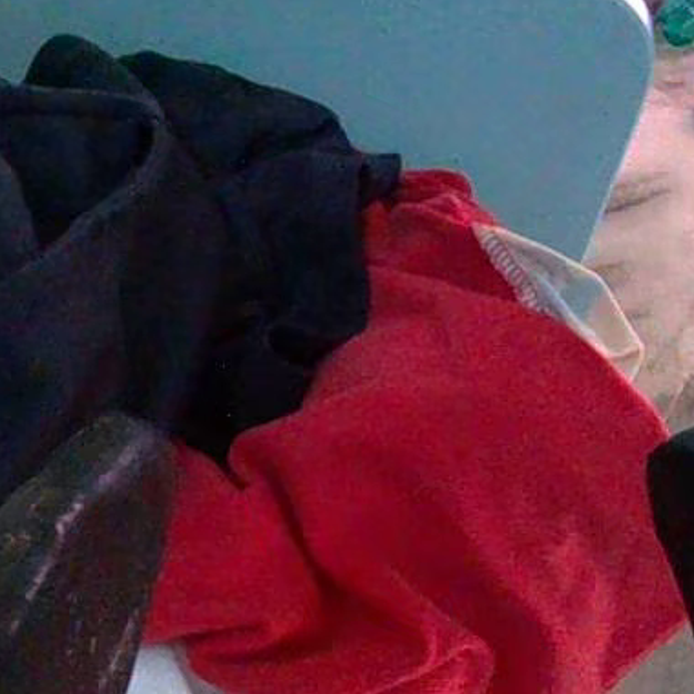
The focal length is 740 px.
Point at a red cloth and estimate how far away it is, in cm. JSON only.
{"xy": [420, 570], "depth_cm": 16.0}
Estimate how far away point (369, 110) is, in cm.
32.4
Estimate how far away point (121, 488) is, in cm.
8.1
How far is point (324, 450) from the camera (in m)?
0.179
